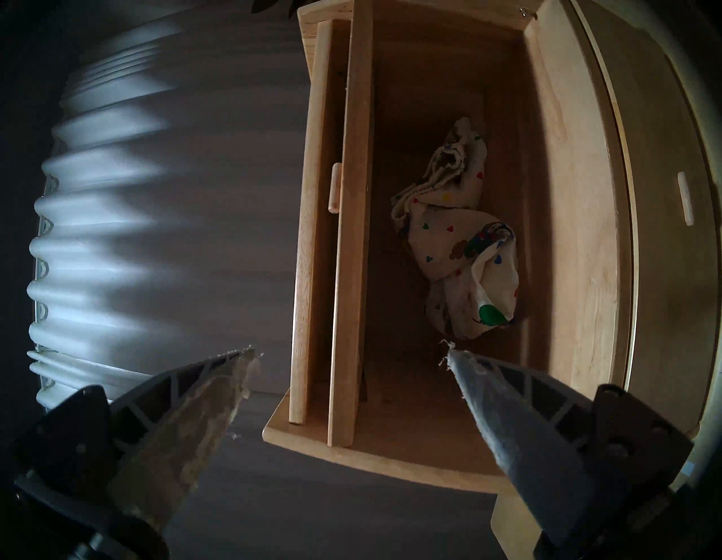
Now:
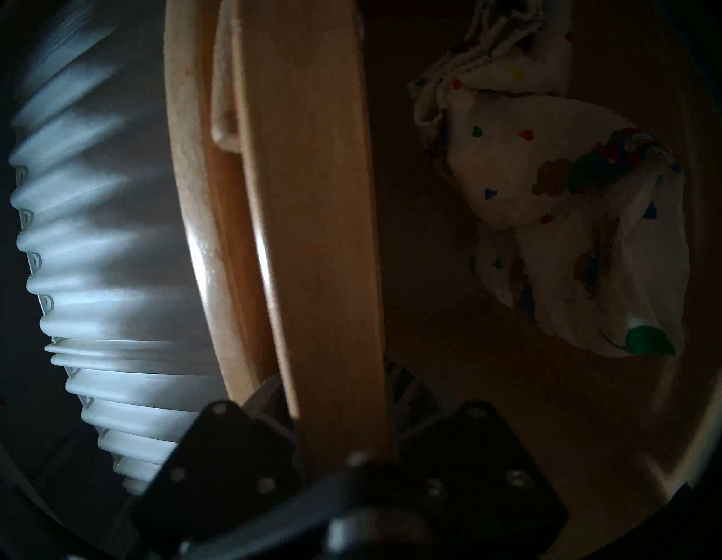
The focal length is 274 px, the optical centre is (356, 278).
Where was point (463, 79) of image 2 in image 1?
[419, 198]
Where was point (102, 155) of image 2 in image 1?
[139, 196]
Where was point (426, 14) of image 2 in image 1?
[413, 151]
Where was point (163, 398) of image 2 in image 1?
hidden
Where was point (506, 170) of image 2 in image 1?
[438, 246]
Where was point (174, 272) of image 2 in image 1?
[177, 311]
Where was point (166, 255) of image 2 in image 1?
[175, 295]
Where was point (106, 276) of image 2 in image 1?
[111, 302]
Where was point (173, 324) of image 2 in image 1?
[162, 359]
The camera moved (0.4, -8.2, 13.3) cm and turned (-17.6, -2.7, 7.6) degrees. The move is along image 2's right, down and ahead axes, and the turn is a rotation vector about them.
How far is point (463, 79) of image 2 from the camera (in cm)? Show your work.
Match in image 1: (419, 198)
Lens distortion: too large to triangulate
Depth by eye ≈ 16.9 cm
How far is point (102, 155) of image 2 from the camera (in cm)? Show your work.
Match in image 1: (139, 196)
Lens distortion: too large to triangulate
Depth by eye ≈ 87.2 cm
